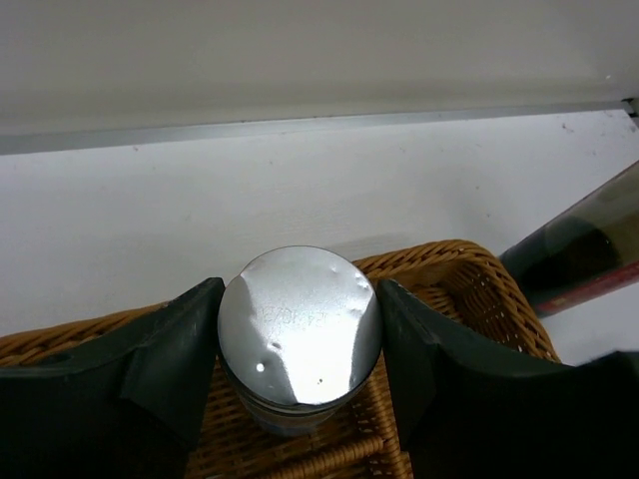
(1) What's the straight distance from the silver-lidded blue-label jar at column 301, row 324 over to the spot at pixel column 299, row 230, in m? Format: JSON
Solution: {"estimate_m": 0.201}
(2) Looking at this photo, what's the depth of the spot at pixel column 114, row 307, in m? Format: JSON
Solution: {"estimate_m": 0.275}
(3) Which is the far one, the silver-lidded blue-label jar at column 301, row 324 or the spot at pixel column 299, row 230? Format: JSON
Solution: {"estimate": "spot at pixel column 299, row 230"}
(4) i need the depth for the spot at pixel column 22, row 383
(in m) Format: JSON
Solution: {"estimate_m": 0.049}
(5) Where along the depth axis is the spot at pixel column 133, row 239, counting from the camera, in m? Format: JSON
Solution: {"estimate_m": 0.300}
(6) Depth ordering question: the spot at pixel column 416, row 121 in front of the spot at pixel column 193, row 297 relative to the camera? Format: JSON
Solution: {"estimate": false}
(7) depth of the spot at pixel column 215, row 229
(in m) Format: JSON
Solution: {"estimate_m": 0.316}
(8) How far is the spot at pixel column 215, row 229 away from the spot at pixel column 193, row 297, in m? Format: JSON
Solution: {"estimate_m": 0.201}
